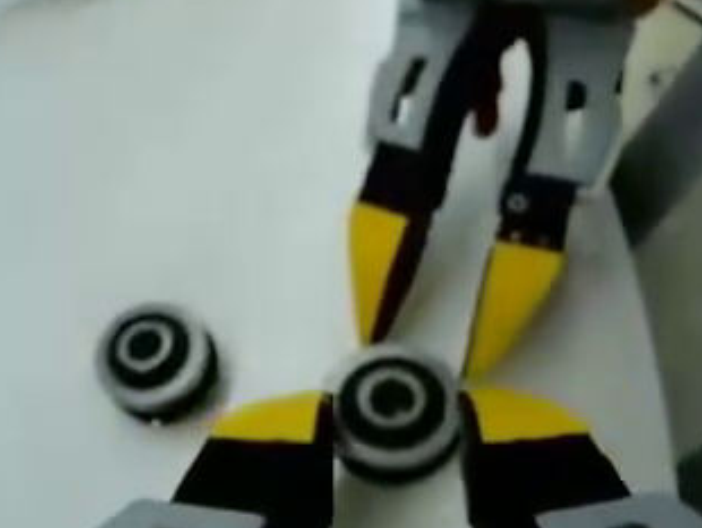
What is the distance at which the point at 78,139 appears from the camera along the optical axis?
269 mm

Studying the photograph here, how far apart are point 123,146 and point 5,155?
0.100 m

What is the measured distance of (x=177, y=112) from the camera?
283mm

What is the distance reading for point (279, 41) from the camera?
1.149ft

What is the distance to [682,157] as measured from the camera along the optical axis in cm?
19.7

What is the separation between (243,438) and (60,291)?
140 mm

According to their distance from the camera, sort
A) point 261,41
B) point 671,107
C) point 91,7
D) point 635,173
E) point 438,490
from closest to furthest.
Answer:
point 438,490
point 671,107
point 635,173
point 261,41
point 91,7

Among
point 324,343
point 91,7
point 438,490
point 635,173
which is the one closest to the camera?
point 438,490

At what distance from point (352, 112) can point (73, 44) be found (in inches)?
12.85

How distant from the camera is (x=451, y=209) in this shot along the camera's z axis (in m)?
0.216

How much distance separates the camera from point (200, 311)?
184 millimetres

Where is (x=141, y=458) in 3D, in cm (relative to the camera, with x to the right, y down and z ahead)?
(-7.0, 6.8, 14.3)

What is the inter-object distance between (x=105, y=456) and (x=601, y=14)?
0.225m

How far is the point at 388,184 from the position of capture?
0.157m

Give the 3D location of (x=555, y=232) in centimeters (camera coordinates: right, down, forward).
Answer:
(6.0, -0.8, 13.4)

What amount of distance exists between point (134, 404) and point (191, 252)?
0.083m

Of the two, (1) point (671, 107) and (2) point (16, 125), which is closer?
(1) point (671, 107)

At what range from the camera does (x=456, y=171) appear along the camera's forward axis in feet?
0.768

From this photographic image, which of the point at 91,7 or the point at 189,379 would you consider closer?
the point at 189,379

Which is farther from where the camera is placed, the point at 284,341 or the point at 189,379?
the point at 284,341

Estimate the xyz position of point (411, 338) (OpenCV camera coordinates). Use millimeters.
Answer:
(21, 28, 174)

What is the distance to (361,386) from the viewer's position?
5.57 inches
